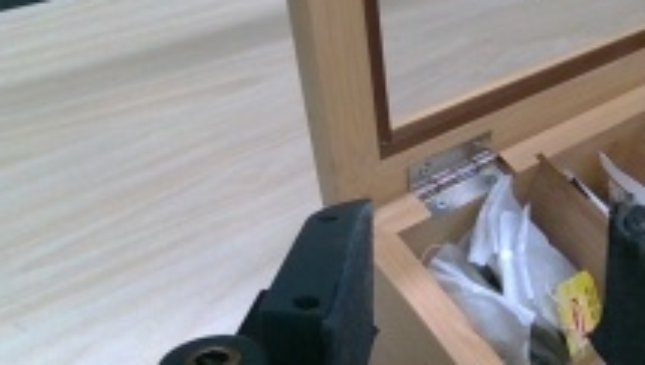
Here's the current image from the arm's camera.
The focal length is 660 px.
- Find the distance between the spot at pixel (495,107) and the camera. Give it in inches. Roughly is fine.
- 9 in
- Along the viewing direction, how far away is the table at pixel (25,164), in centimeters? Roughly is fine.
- 33 cm
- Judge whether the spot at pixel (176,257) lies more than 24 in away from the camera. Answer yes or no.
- No
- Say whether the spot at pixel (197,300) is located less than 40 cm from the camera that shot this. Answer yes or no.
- Yes
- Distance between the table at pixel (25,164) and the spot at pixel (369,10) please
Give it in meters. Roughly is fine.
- 0.21 m
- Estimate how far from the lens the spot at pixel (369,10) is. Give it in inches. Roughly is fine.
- 7 in
